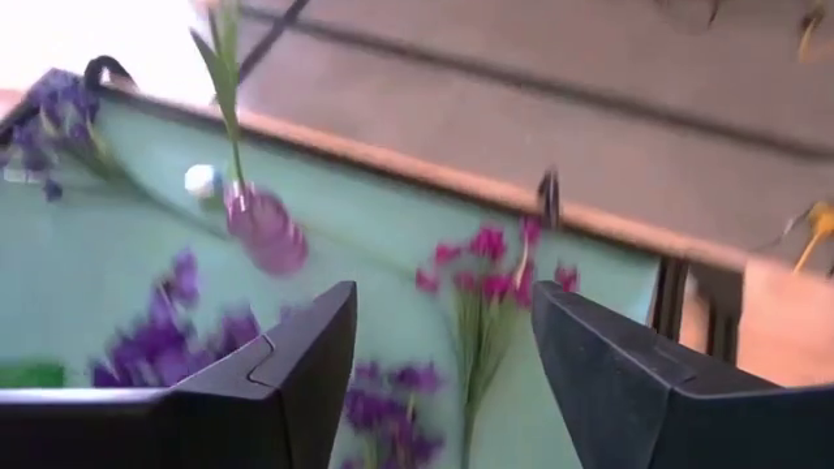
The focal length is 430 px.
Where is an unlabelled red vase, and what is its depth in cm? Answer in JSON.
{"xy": [262, 226], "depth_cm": 42.4}
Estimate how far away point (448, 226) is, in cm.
52.6
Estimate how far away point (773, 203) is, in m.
1.495
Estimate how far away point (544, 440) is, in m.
0.408
